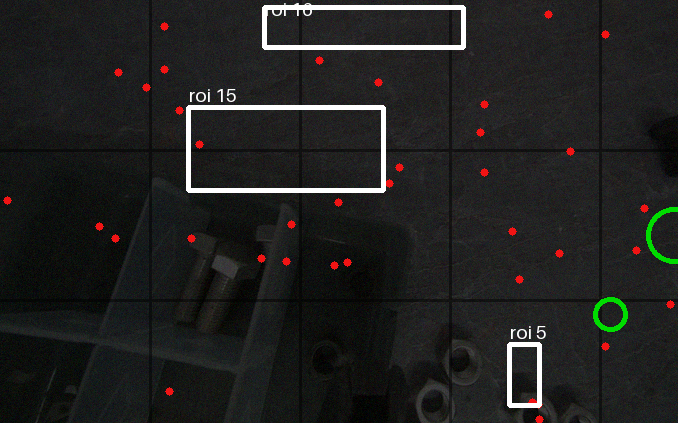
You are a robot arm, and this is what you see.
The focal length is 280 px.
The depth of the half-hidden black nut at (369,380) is 3.3 in.
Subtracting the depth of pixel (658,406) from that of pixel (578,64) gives 2.4 in.
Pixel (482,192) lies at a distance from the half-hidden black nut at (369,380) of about 6.2 in.
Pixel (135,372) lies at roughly 6.2 in from the camera.
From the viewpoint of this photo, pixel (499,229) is 7.3 in away.
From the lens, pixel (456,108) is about 8.3 in away.
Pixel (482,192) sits 7.6 in from the camera.
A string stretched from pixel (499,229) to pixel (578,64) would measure 6.0 in.
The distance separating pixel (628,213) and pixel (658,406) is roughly 4.7 in.
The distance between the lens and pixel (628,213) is 7.2 in.
